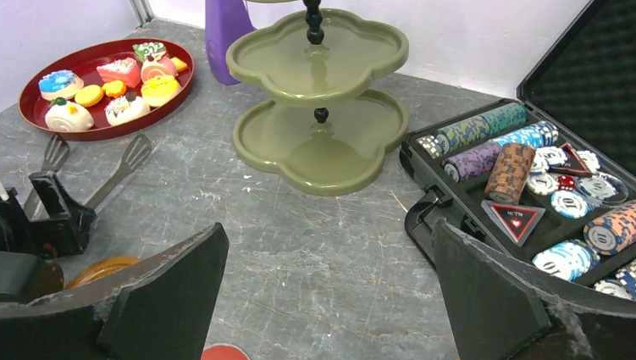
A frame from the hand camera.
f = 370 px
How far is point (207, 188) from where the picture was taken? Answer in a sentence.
In this image, the depth of point (207, 188) is roughly 53.1 cm.
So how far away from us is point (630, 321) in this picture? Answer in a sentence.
The estimated depth of point (630, 321) from the camera is 4.9 cm.
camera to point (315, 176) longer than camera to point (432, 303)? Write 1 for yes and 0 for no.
1
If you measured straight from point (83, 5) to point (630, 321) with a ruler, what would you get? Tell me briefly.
Straight-line distance, point (83, 5) to point (630, 321): 103.9 cm.
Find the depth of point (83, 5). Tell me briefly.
The range from the camera to point (83, 5) is 82.8 cm.
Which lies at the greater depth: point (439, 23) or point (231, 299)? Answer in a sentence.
Of point (439, 23) and point (231, 299), the more remote from the camera is point (439, 23).
